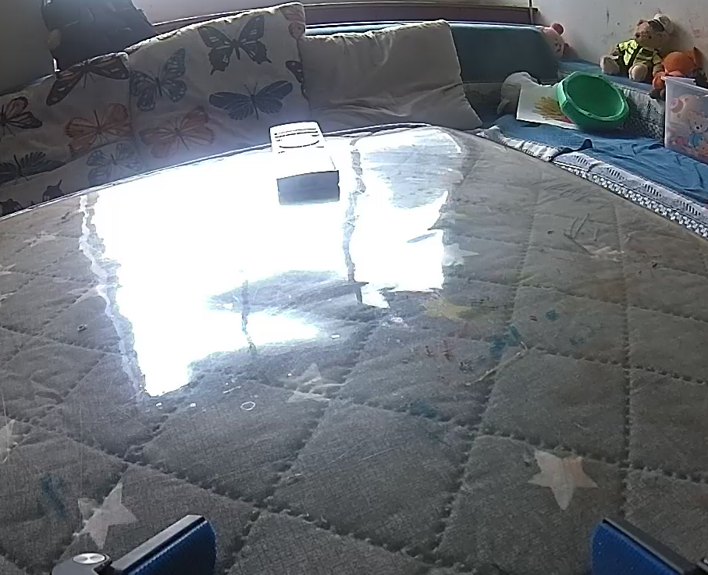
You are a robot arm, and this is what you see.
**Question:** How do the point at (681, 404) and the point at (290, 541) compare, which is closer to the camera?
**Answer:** Between the point at (681, 404) and the point at (290, 541), the one that comes first in depth is the point at (290, 541).

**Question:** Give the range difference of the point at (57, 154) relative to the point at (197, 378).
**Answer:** The point at (57, 154) is more remote from the camera than the point at (197, 378) by 1292 millimetres.

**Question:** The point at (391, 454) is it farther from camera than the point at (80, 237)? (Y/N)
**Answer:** N

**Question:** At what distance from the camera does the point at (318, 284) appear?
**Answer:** The distance from the camera to the point at (318, 284) is 293 millimetres.

